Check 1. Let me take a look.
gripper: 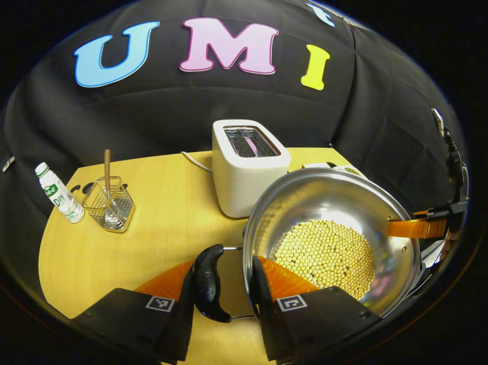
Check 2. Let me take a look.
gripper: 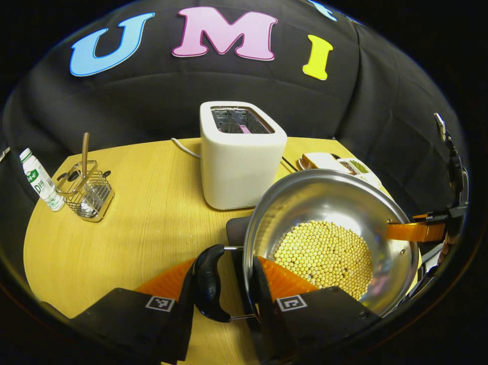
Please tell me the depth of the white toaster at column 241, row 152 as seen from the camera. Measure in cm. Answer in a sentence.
From where the picture was taken, the white toaster at column 241, row 152 is about 20.7 centimetres away.
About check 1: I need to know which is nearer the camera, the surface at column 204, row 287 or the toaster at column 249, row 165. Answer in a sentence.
The nearer to the camera, of the surface at column 204, row 287 and the toaster at column 249, row 165, is the surface at column 204, row 287.
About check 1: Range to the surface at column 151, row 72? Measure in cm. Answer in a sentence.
The z-distance from the camera to the surface at column 151, row 72 is 36.3 centimetres.
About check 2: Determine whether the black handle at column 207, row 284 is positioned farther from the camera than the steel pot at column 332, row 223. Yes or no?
no
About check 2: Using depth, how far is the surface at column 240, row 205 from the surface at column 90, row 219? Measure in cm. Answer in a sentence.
Taking depth into account, the surface at column 240, row 205 and the surface at column 90, row 219 are 31.8 centimetres apart.
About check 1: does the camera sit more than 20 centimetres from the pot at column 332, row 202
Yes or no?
yes
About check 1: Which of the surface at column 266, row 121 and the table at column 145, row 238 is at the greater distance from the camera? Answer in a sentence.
Of the surface at column 266, row 121 and the table at column 145, row 238, the more remote from the camera is the surface at column 266, row 121.
